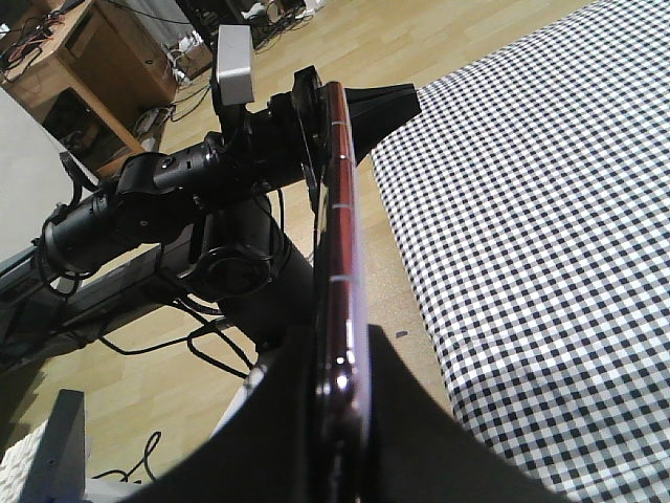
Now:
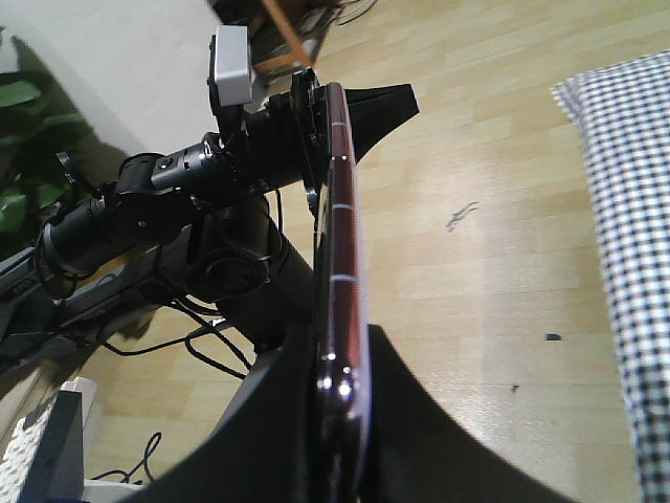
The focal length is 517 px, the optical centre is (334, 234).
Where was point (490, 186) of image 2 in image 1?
hidden
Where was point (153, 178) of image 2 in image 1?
moved
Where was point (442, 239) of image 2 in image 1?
hidden
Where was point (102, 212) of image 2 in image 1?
moved
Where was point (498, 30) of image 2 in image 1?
hidden
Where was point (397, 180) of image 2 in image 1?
hidden
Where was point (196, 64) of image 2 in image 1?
[32, 178]
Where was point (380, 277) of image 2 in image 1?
hidden
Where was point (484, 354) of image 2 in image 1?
hidden
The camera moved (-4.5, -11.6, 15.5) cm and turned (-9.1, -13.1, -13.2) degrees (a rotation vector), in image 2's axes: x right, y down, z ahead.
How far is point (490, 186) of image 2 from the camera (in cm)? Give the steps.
Same point in image 1: hidden, so can't triangulate
Depth ≈ 165.3 cm
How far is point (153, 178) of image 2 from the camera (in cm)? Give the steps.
Same point in image 1: it moved, so can't triangulate
Depth ≈ 39.1 cm
